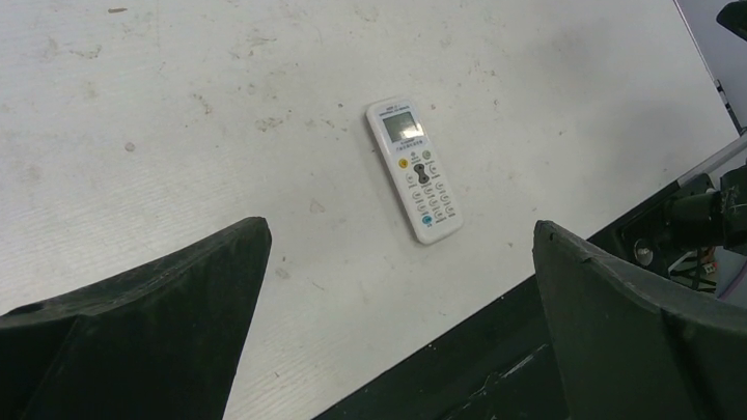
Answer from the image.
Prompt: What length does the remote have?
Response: 13.0cm

